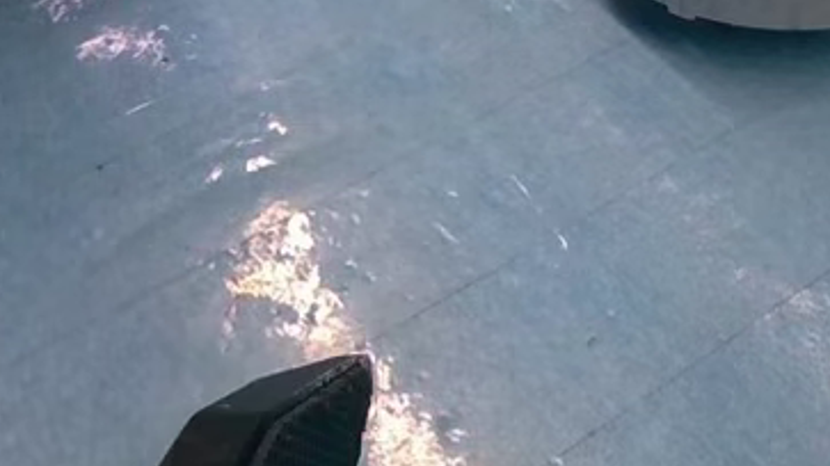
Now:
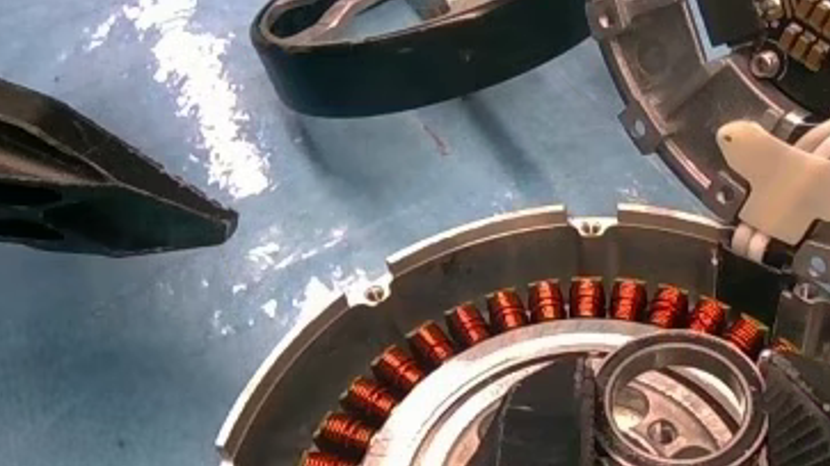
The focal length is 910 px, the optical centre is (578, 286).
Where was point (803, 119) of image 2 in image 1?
out of view
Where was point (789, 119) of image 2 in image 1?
out of view
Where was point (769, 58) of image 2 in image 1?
out of view
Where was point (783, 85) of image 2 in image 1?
out of view
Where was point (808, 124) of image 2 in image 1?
out of view
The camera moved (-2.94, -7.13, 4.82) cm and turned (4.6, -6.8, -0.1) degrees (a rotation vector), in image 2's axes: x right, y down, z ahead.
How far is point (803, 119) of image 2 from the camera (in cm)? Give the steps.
Match in image 1: out of view, so can't triangulate
Depth by eye ≈ 13.0 cm
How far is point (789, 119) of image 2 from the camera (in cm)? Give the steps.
Match in image 1: out of view, so can't triangulate
Depth by eye ≈ 13.0 cm
